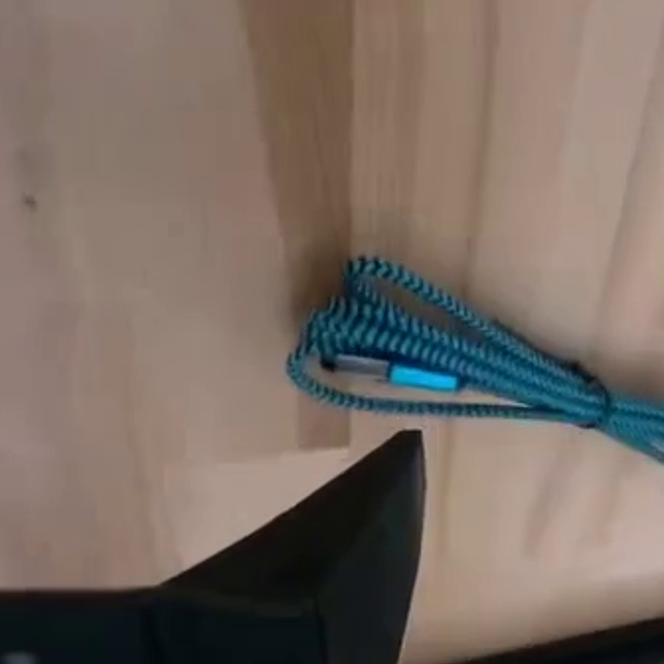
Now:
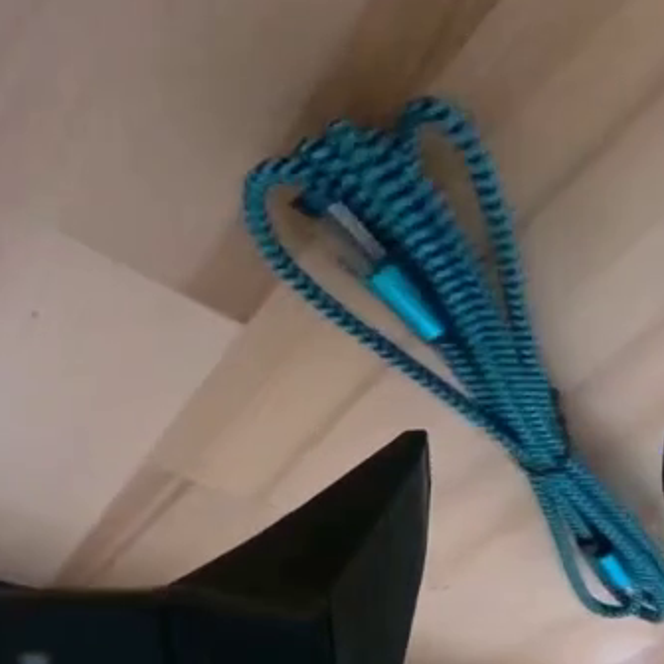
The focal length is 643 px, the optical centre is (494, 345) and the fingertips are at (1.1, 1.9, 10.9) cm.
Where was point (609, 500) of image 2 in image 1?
out of view
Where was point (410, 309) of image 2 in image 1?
[428, 380]
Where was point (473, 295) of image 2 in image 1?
[454, 351]
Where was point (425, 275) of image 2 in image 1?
[417, 359]
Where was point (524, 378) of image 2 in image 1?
[531, 372]
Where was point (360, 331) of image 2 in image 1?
[414, 407]
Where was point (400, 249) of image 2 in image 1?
[393, 355]
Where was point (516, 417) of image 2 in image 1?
[549, 400]
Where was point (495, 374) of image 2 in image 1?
[508, 382]
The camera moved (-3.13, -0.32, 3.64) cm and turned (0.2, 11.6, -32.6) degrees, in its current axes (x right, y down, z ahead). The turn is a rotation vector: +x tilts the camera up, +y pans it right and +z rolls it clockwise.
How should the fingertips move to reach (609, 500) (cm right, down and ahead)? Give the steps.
Match in image 1: out of view, so can't triangulate
Depth by eye ≈ 15.6 cm
Right of the camera = (x − centre x) × depth / focal length = (609 − 494) × 15.6 / 643 = 2.8 cm
Down from the camera = (y − centre y) × depth / focal length = (500 − 345) × 15.6 / 643 = 3.8 cm
Offset = (right, down, depth) − fingertips = (2.8, 3.8, 15.6) − (1.1, 1.9, 10.9) = (1.7, 1.9, 4.7) cm
Between the fingers? no
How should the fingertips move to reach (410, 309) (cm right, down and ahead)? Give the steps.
Match in image 1: (428, 380)
Lens distortion: small
With the camera's turn undone = (428, 380) rotated by (-0.2, -11.6, 32.6) degrees = (289, 304)
Parallax in x = 289 − 410 = -121 px
Pixels from centre = 289 − 494 = -205 px
Depth = (focal length × move right − pixels from centre × move ahead) / parallax = (643 × (-3.13) − (-205) × 3.64) / (-121) = (-2012.59 − (-746.2)) / (-121) = -1266.39 / (-121) = 10.5 cm
Right of the camera = (x − centre x) × depth / focal length = (410 − 494) × 10.5 / 643 = -1.4 cm
Down from the camera = (y − centre y) × depth / focal length = (309 − 345) × 10.5 / 643 = -0.6 cm
Offset = (right, down, depth) − fingertips = (-1.4, -0.6, 10.5) − (1.1, 1.9, 10.9) = (-2.5, -2.5, -0.4) cm
Between the fingers? no
